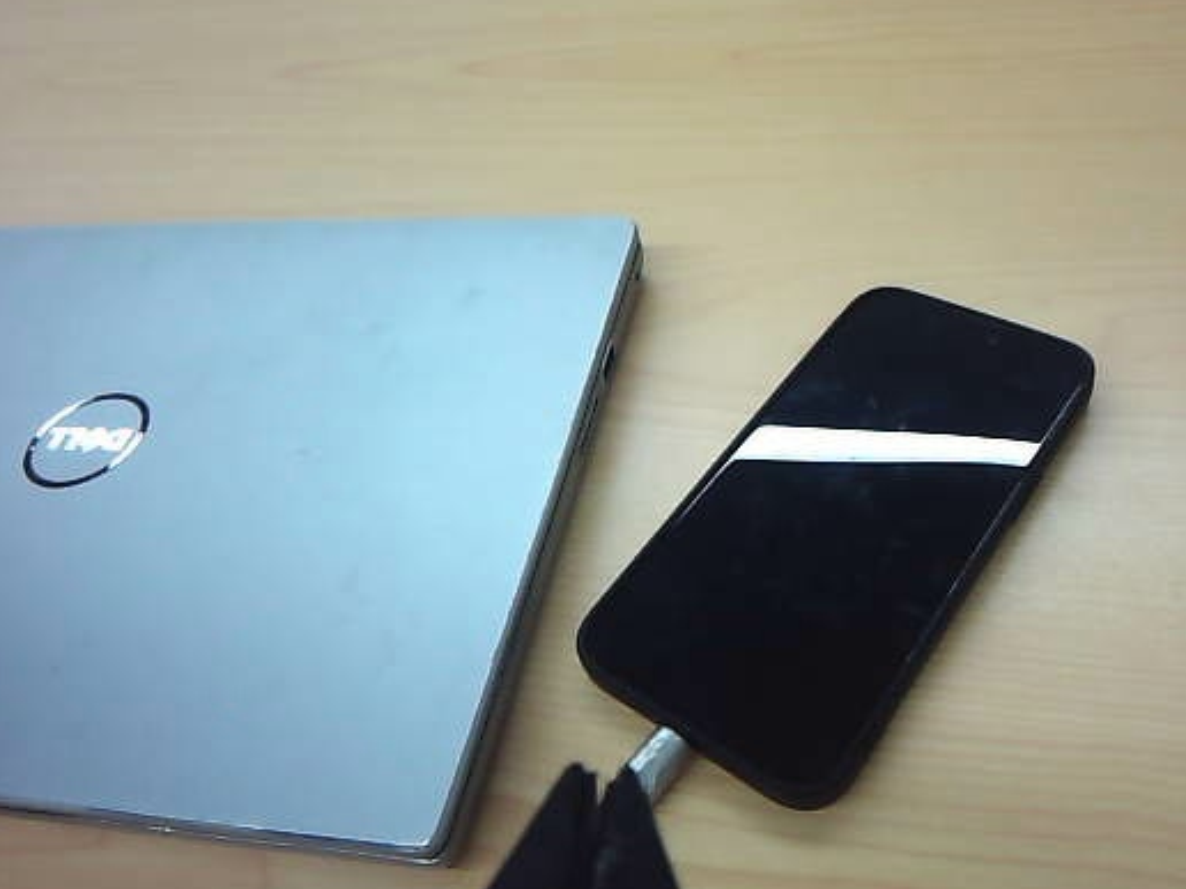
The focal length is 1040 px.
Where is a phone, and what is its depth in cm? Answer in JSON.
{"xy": [840, 536], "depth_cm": 28.1}
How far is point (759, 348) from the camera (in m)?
0.353
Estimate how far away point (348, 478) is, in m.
0.310
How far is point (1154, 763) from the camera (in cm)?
23.9
